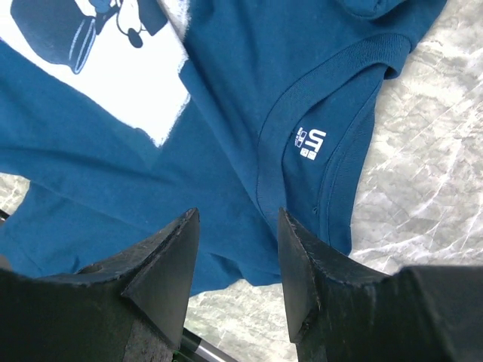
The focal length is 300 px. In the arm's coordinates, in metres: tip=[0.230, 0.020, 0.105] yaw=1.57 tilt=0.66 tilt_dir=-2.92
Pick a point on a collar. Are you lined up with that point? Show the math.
Collar: at (267, 151)
Where the gripper would land if it went straight down: (258, 181)
Gap right in the picture ≈ 0.005 m
Gap up in the picture ≈ 0.020 m
Picture right, in the arm's axes = (cos(yaw), sin(yaw)) = (cos(1.57), sin(1.57)) = (0.001, 1.000)
Picture up, in the arm's axes = (-sin(yaw), cos(yaw)) = (-1.000, 0.001)
Move = gap right · picture right + gap up · picture up = 0.005 · (0.001, 1.000) + 0.020 · (-1.000, 0.001) = (-0.020, 0.005) m
New position = tip + move = (0.230, 0.020) + (-0.020, 0.005) = (0.210, 0.025) m
Length of the move = √((-0.020)² + 0.005²) = 0.021 m
Lined up (within 0.02 m)? 0.021 ≥ 0.02, so no
